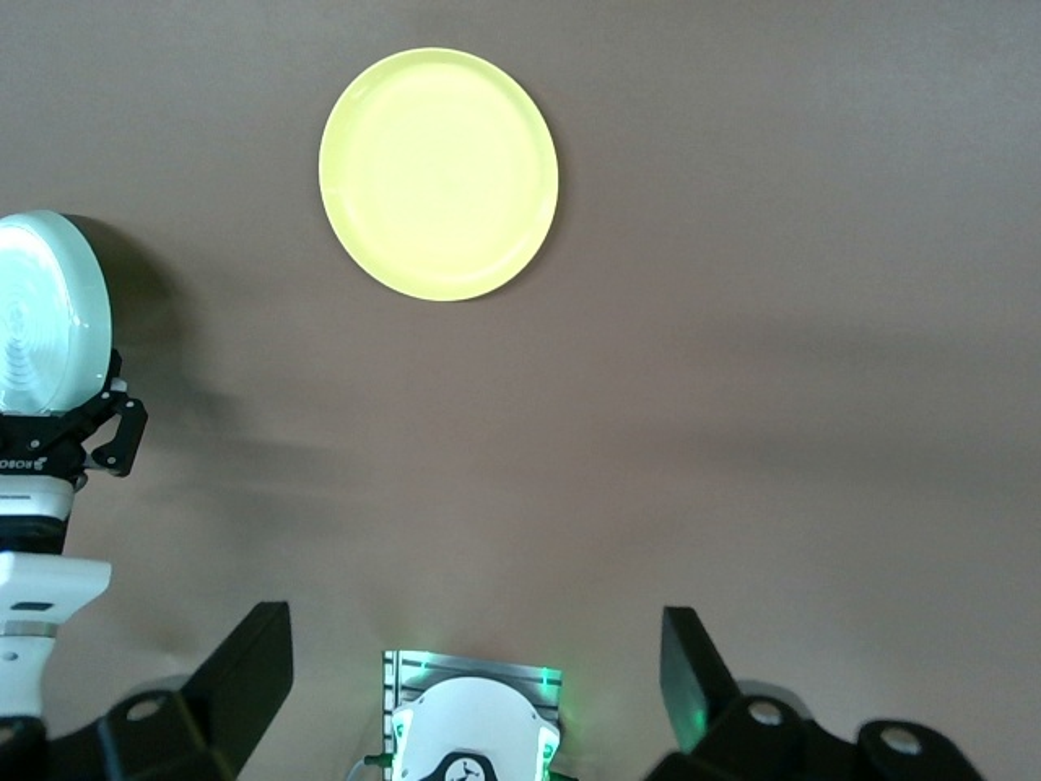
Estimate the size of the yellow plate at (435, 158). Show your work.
True span ≈ 18.5 cm
Edge pixels: (438, 49), (438, 300)
Apparent span = 300 − 49 = 251 px
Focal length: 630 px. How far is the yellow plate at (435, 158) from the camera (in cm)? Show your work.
Depth = focal length × true span / apparent span = 630 × 18.5 / 251 = 46.4 cm
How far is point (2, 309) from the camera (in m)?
0.456
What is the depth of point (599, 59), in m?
0.460
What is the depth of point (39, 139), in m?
0.508
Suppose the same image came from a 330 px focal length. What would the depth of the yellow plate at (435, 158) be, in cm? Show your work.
Depth = focal length × true span / apparent span = 330 × 18.5 / 251 = 24.3 cm
